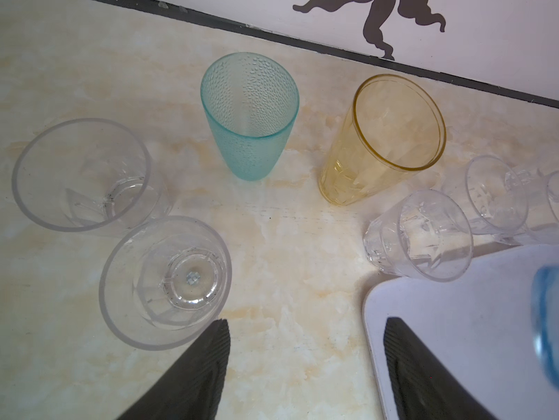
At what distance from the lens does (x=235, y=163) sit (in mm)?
239

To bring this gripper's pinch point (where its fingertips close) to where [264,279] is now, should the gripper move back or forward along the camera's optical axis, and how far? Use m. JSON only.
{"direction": "forward", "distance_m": 0.173}

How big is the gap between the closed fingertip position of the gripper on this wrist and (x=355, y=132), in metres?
0.137

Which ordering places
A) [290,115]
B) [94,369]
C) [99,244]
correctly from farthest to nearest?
[99,244]
[94,369]
[290,115]

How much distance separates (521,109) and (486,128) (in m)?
0.115

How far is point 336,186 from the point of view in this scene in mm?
248

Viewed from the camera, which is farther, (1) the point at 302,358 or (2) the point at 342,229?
(2) the point at 342,229

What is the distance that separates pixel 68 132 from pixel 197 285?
16.2cm

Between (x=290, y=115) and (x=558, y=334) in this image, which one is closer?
(x=290, y=115)

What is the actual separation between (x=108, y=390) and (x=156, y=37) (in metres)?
0.379

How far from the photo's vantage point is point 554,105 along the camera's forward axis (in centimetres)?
43.8

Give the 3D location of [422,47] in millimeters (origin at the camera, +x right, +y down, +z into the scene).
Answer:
(257, -272, 381)

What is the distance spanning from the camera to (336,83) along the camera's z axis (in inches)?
13.79

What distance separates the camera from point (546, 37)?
0.344 metres

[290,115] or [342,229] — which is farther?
[342,229]

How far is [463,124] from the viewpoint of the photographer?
1.196 feet

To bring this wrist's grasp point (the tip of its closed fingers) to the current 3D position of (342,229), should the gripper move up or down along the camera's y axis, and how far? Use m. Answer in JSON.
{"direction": "up", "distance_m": 0.024}

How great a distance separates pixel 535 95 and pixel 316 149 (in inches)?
21.24

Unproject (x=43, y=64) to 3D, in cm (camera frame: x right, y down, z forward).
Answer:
(-27.3, -15.9, 30.0)

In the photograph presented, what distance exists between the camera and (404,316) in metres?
0.273

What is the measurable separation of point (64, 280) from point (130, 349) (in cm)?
8.8

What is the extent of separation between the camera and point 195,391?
0.075m

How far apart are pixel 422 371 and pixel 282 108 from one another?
0.207m

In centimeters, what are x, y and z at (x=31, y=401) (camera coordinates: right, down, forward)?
(-20.2, 14.7, 22.6)

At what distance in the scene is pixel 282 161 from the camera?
306 millimetres

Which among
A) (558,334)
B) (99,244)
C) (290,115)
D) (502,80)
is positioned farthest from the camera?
(502,80)

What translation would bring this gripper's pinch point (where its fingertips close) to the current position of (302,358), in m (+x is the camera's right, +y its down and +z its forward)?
(0.015, 0.099, 0.157)
